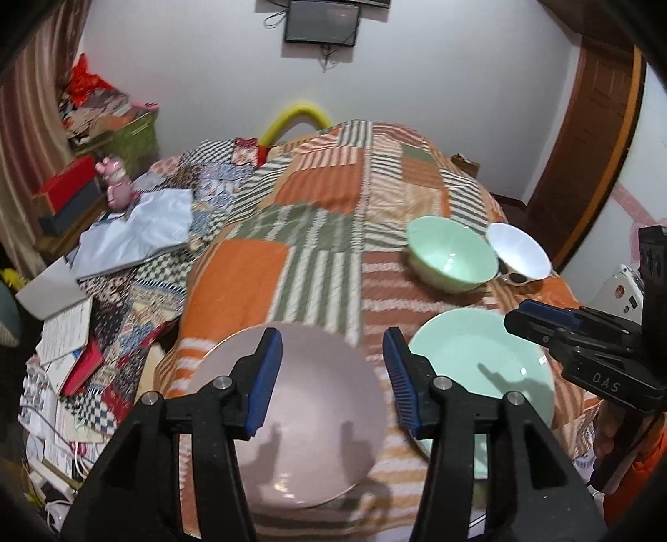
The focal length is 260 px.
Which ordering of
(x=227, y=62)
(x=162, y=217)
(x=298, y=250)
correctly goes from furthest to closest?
(x=227, y=62) → (x=162, y=217) → (x=298, y=250)

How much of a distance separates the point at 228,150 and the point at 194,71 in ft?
2.797

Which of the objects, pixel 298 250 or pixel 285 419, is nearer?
pixel 285 419

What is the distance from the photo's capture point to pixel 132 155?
0.985 metres

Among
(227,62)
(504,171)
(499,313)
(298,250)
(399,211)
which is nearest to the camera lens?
(499,313)

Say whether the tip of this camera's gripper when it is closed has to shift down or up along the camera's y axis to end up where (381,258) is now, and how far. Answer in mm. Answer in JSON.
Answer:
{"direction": "up", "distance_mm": 50}

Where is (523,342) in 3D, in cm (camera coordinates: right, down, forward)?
(22.8, 8.9, 23.7)

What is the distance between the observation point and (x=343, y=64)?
1.155 m

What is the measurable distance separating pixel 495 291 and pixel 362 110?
1.487 metres

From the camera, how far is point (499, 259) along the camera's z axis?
34.8cm

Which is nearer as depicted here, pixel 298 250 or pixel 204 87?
pixel 298 250

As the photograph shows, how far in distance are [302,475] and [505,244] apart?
1.617 ft

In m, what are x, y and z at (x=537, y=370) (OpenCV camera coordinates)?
(0.237, 0.118, 0.210)

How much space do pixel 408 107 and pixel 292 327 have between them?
1685 mm

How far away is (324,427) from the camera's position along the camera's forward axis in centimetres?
19.5

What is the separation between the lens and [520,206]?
2007 mm

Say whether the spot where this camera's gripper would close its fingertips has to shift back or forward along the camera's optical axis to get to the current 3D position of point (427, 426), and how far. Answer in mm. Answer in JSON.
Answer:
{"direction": "back", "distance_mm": 69}

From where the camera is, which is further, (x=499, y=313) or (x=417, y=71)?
(x=417, y=71)

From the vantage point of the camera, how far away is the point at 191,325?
0.257 m

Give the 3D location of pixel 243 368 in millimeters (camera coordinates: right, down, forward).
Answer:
(-33, 36, 83)

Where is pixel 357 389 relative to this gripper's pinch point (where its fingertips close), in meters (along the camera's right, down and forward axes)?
(0.020, 0.066, 0.068)

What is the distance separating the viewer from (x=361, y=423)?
0.181 meters

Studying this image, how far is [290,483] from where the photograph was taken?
151mm

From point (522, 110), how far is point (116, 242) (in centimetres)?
254.6

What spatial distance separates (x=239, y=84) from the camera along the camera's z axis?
1164mm

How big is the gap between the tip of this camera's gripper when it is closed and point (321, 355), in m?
0.101

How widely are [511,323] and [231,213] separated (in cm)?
59.9
